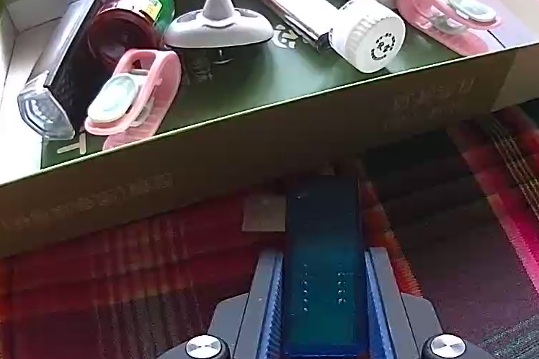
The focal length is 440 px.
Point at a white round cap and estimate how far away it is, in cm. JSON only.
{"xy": [369, 32], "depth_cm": 16.4}
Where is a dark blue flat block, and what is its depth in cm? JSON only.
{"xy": [324, 256], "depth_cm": 12.5}
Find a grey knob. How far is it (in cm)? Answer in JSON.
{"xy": [217, 14], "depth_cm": 16.9}
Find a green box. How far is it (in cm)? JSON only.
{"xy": [205, 176], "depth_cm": 13.2}
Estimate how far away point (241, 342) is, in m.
0.081
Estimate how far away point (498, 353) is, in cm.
11.3
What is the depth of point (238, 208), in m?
0.142
